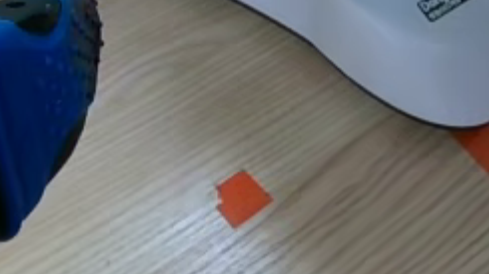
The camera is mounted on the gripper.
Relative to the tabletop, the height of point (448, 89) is 0.032 meters.
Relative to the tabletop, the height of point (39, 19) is 0.214 meters.
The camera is 0.301 meters above the tabletop.
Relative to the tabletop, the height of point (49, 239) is 0.000 meters.
